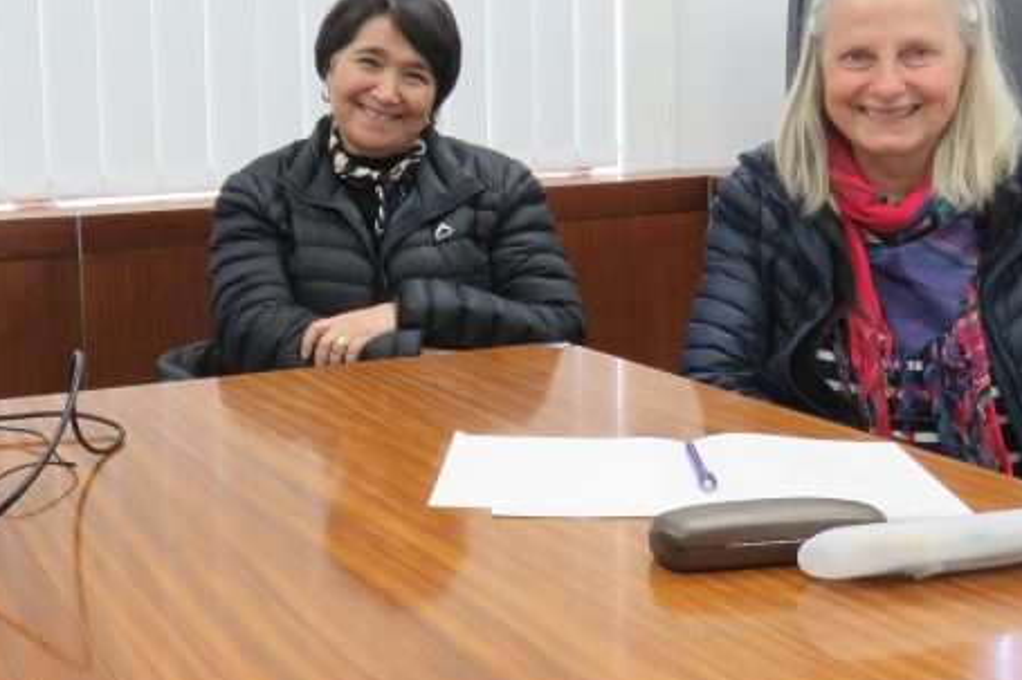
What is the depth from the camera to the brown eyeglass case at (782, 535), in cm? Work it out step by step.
Edge pixels: (648, 535), (884, 520)
Actual size across the view ≈ 15.8 cm
Apparent size = √((884 − 648)² + (535 − 520)²) = 236 px
Focal length ≈ 1440 px
Depth = focal length × actual size / apparent size = 1440 × 15.8 / 236 = 96.4 cm
